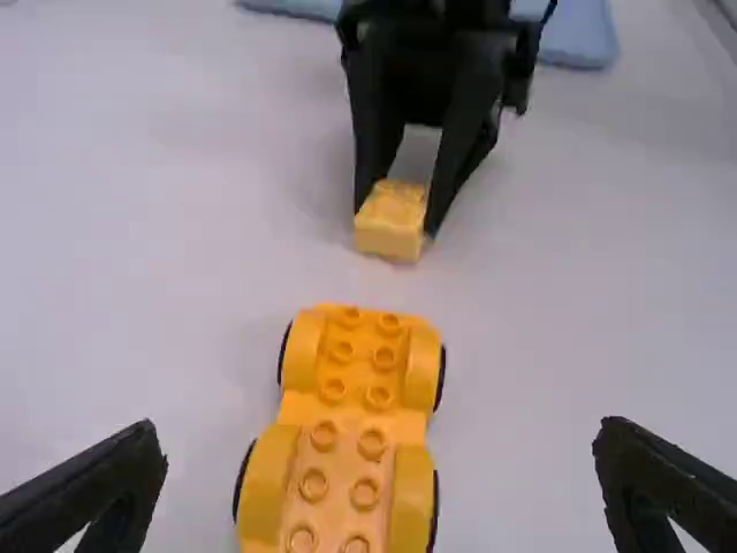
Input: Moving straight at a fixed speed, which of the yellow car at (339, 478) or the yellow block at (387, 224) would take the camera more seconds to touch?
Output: the yellow block
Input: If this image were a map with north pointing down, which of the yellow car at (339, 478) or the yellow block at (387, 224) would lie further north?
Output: the yellow car
